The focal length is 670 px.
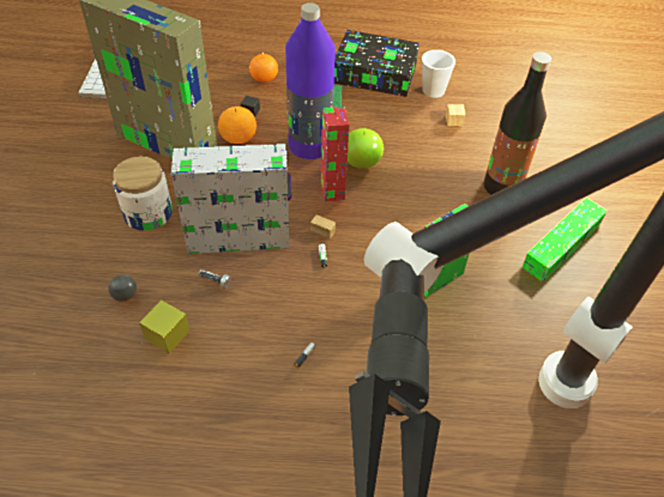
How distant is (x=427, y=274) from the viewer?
735 mm

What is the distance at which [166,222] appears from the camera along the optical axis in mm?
1199

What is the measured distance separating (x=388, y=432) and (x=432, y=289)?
25.4 cm

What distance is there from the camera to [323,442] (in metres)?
0.961

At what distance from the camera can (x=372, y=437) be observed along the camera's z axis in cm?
56.0

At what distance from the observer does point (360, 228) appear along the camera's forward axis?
1211mm

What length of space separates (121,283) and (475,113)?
81.0 centimetres

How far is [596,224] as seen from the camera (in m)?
1.198

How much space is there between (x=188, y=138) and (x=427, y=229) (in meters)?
0.639

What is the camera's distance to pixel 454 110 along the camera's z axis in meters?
1.377

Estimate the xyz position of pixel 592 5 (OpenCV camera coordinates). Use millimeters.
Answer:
(701, -653, 1724)

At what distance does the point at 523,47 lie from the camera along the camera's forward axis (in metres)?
1.589

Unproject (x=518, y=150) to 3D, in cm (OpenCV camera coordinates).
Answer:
(33.2, -17.4, 116.4)

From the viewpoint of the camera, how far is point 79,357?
1038mm

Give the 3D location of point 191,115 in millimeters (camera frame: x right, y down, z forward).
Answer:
(-249, -236, 1182)

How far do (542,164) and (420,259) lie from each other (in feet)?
2.355

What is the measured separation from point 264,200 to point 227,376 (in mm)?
278

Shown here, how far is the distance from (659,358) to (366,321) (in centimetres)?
47.3
